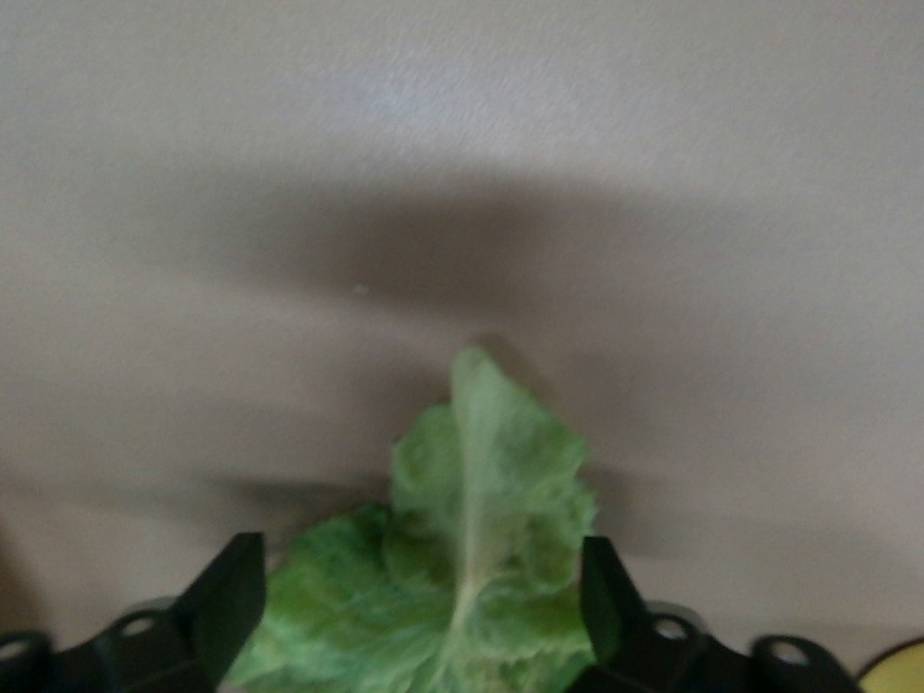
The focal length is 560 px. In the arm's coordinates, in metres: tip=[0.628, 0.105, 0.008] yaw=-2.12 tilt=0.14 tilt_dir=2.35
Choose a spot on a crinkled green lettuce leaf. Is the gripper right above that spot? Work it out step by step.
Crinkled green lettuce leaf: pixel (441, 591)
Spot straight below the gripper: (428, 552)
Offset right in the image ≈ 0.004 m
Offset up in the image ≈ -0.010 m
Image right, in the arm's axes = (cos(yaw), sin(yaw)) = (cos(-2.12), sin(-2.12)) = (-0.522, -0.853)
Image up, in the arm's axes = (-sin(yaw), cos(yaw)) = (0.853, -0.522)
Move = offset right * image right + offset up * image up = 0.004 * (-0.522, -0.853) + (-0.010) * (0.853, -0.522) = (-0.011, 0.002) m
Goal = tip + move = (0.628, 0.105) + (-0.011, 0.002) = (0.617, 0.107) m
Distance to move = sqrt((-0.011)^2 + 0.002^2) = 0.011 m
Lined up (within 0.02 m)? 0.011 < 0.02, so yes
